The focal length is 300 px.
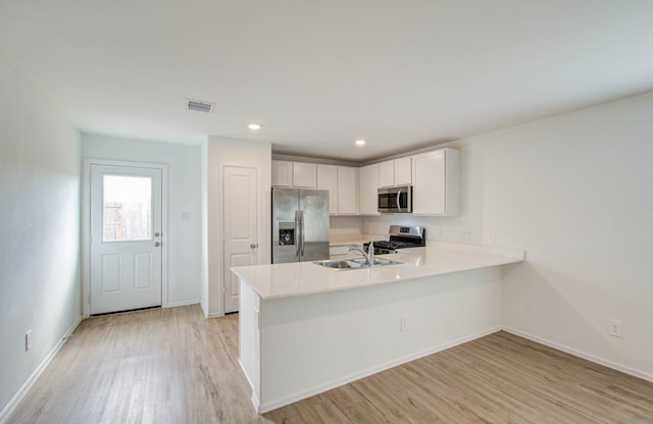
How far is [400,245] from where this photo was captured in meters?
4.59

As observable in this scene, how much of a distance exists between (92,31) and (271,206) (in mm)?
2815

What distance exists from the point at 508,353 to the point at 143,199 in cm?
486

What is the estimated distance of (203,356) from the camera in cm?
290

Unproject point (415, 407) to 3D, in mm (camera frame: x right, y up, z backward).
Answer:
(635, -1389, -2127)

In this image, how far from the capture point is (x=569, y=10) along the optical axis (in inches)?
57.4

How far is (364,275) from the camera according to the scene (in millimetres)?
2477

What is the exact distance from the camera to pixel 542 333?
3.17m

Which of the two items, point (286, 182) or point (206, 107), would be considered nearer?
point (206, 107)

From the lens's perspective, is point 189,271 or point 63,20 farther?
point 189,271

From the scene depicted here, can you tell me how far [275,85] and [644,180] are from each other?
10.3ft

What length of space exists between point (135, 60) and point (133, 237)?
119 inches

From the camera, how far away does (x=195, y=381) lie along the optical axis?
2455 millimetres

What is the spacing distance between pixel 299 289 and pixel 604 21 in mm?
2281

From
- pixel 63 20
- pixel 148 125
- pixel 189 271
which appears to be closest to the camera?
pixel 63 20

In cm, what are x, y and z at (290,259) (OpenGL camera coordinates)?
(-52, -68, -429)

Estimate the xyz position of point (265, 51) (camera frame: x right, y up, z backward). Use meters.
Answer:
(-0.37, 0.98, -1.83)

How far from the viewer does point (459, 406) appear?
7.02ft

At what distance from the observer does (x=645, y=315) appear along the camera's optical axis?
2.49 meters

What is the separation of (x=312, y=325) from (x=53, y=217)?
8.96 feet

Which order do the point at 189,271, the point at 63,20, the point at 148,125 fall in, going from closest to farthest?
the point at 63,20, the point at 148,125, the point at 189,271

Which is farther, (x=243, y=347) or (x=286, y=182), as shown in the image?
(x=286, y=182)

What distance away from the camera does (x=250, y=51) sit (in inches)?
71.9
